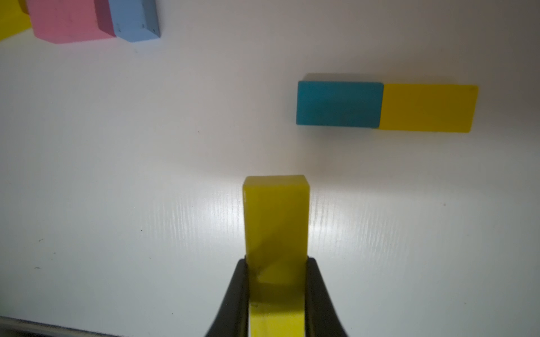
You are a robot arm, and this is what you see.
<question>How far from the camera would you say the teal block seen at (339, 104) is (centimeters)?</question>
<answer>13.9 centimeters</answer>
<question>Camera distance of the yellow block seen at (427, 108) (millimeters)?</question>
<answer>134 millimeters</answer>
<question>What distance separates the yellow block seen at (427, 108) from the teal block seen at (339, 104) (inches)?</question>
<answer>2.4 inches</answer>
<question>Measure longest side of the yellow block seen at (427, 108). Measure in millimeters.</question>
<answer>62 millimeters</answer>
